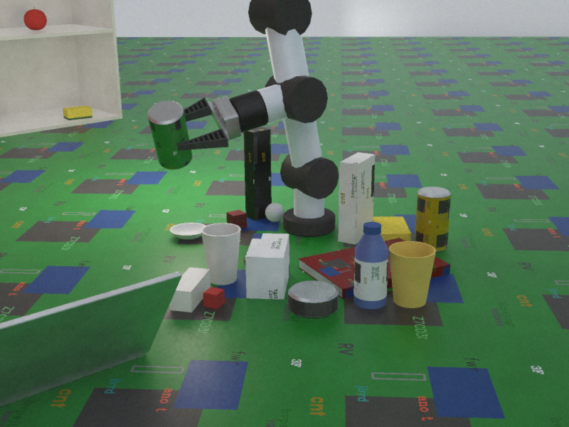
Query: What is the depth value of the cup at pixel (221, 251) (m)?
Result: 1.36 m
Query: Is it the case that point (333, 294) lies farther from the camera than the bowl at pixel (187, 230)?
Result: No
Query: Please report the distance between the lens and point (292, 272). In m, please.
Result: 1.44 m
